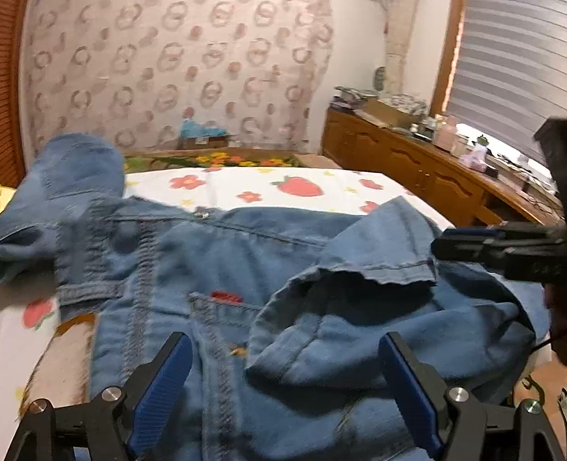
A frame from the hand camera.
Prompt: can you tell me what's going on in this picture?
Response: a gripper's black fingers reach in over some clothing spread on a table with a strawberry-patterned cover, with a wooden cabinet and a window behind.

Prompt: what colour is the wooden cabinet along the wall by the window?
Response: reddish brown

Prompt: How far are the point at [223, 310] and the wooden dresser at pixel [420, 172] from each other? Measure in metres. Return JSON.
Response: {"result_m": 1.60}

Prompt: Would the point at [346, 87] be more than 3m from the camera in this shot? Return JSON.
Response: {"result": false}

Prompt: Depth reading at the wooden dresser at pixel [420, 172]? Measure in metres. Return JSON.
Response: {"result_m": 1.49}

Prompt: Which is nearer to the camera, would you say: the point at [101, 106] or the point at [226, 89]? Return JSON.
Response: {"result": "point at [101, 106]"}

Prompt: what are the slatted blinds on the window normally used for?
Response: blocking out light and giving privacy

